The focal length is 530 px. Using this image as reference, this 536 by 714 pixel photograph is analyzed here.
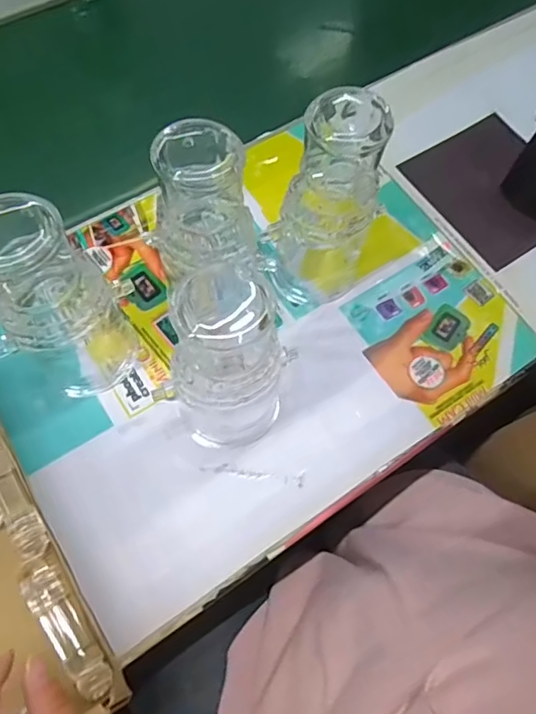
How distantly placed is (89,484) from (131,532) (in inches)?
1.89

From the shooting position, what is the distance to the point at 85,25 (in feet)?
2.164

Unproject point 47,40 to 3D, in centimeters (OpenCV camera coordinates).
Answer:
(-28.0, -40.3, 67.3)

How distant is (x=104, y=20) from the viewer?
26.11 inches

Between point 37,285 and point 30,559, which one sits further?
point 30,559

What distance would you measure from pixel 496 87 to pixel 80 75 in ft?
1.710

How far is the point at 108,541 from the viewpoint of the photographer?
392 millimetres

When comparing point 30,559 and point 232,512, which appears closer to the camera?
point 30,559

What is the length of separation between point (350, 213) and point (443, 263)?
156mm

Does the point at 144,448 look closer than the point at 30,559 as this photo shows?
No

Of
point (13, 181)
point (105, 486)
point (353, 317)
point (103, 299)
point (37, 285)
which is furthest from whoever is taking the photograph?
point (13, 181)

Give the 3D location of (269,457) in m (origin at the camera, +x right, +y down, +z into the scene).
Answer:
(0.001, 0.078, 0.411)

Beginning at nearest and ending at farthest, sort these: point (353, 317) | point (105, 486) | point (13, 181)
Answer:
point (105, 486)
point (353, 317)
point (13, 181)

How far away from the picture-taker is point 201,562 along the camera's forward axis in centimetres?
39.3

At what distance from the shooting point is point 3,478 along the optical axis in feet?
1.246

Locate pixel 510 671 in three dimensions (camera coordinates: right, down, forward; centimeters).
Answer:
(11.4, 14.7, 24.7)

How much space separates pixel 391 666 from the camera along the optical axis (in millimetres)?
359

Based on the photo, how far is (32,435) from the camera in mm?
414

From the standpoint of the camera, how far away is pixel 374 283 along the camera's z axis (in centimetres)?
47.7

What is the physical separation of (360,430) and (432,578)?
0.123 metres

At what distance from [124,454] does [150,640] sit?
5.18 inches

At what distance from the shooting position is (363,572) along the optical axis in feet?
1.467

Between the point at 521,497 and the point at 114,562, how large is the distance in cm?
43.9
